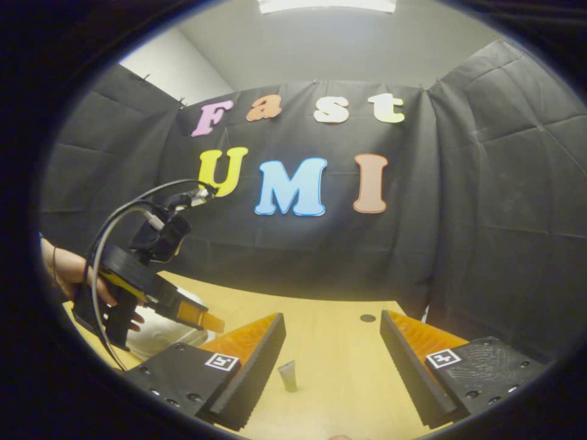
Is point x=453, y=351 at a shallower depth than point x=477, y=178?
yes
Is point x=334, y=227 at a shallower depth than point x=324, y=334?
no
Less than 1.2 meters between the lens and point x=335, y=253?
yes
